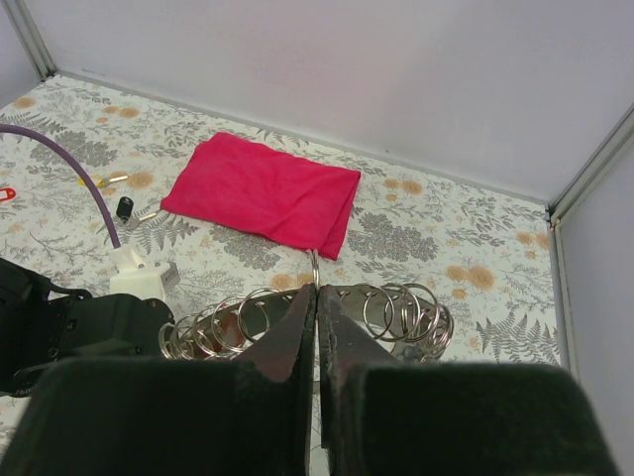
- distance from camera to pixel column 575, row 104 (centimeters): 63.6
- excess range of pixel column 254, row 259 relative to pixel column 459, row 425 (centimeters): 57.7
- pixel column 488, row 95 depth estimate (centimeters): 66.8
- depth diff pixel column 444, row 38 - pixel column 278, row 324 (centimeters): 51.9
